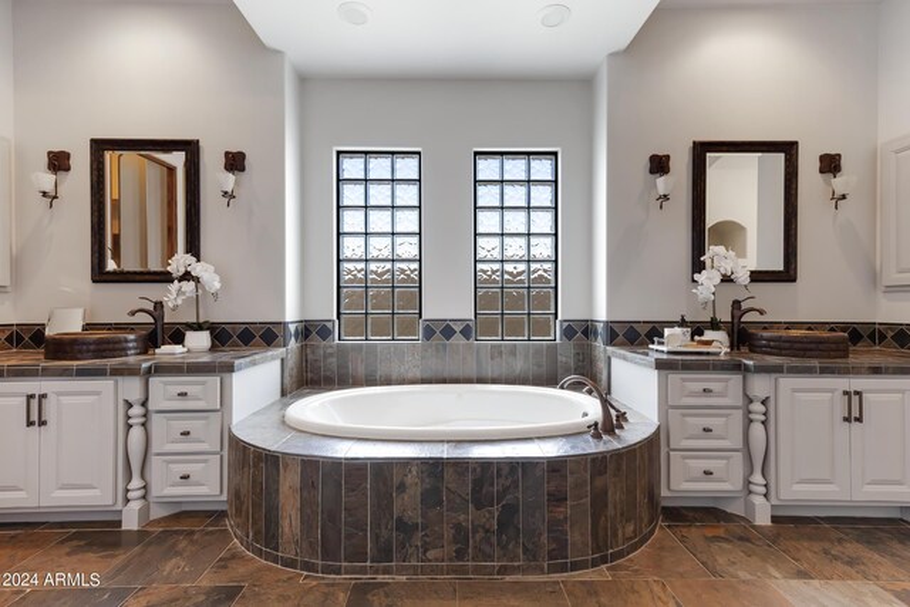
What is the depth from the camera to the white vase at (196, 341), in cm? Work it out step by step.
Edge pixels: (183, 341), (211, 341)
Real span parallel to the image plane ≈ 16.2 cm
Apparent span = 211 − 183 = 28 px
Focal length ≈ 500 px
Distance = focal length × real span ÷ apparent span = 500 × 16.2 ÷ 28 = 289.3 cm
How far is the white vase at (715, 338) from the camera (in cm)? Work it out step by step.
Edge pixels: (704, 330), (729, 342)
Real span parallel to the image plane ≈ 16.2 cm
Apparent span = √((729 − 704)² + (342 − 330)²) = 28 px
Distance = focal length × real span ÷ apparent span = 500 × 16.2 ÷ 28 = 289.3 cm
